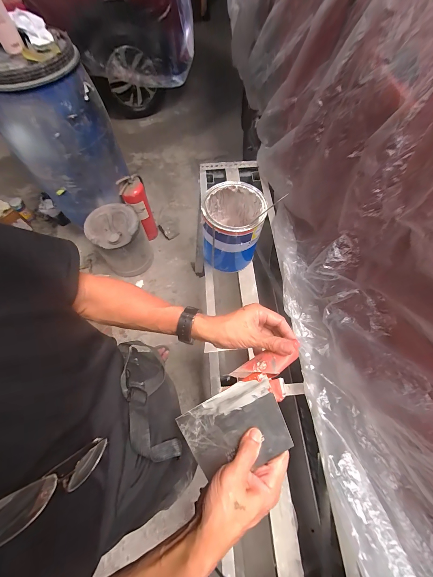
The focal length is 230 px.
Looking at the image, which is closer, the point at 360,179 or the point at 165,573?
the point at 165,573

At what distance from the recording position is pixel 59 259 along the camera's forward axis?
305mm

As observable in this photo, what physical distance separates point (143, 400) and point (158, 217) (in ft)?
5.98

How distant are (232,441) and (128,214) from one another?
138.6 cm

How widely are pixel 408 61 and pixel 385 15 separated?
106mm

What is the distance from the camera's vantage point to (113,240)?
128.5 cm

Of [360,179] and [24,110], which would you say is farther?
[24,110]

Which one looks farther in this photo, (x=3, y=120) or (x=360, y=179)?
(x=3, y=120)

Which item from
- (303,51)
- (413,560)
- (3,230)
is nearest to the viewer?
(3,230)

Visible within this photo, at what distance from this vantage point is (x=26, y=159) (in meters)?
1.10

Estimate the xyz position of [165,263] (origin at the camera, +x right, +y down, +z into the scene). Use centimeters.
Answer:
(-37.8, -18.5, 171.5)

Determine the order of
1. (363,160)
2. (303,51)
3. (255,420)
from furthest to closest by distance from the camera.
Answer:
1. (303,51)
2. (363,160)
3. (255,420)

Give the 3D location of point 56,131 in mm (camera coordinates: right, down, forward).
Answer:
(-745, -736, 1080)

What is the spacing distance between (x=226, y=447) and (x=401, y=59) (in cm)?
69.1

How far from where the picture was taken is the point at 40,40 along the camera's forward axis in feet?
3.38

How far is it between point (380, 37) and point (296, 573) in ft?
3.40

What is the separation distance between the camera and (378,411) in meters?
0.41

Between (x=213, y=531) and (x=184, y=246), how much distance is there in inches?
65.20

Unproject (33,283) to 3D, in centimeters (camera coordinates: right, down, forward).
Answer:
(-20.3, -0.6, 25.6)

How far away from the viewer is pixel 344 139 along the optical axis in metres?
0.53

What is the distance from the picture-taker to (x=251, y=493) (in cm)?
26.1

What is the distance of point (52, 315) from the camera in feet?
0.85

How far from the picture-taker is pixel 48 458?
0.608 feet
